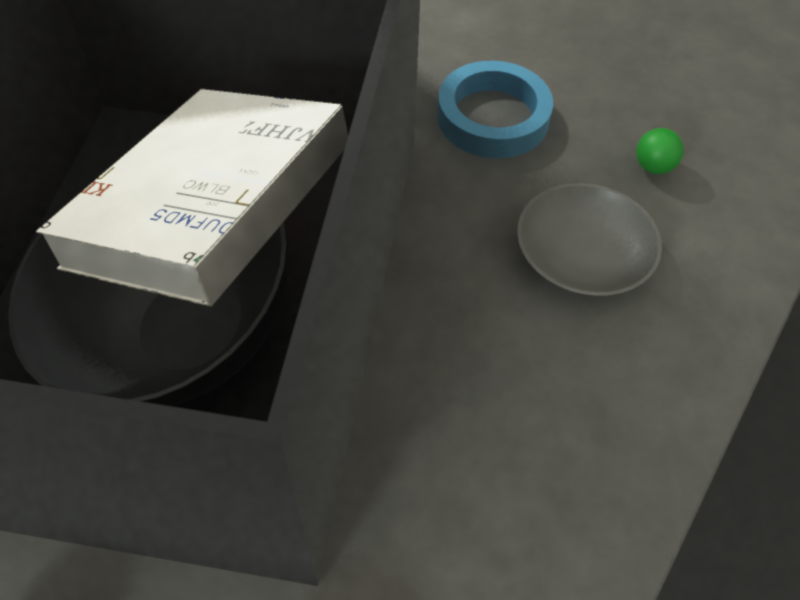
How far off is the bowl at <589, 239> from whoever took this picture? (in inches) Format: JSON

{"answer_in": 26.1}

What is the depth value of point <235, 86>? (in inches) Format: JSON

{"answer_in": 27.4}

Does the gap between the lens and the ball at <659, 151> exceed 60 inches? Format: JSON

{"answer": false}

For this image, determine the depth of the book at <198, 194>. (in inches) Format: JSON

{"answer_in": 19.1}

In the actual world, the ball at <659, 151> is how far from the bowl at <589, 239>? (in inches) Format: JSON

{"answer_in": 4.0}

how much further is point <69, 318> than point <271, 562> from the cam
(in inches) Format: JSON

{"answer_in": 4.1}

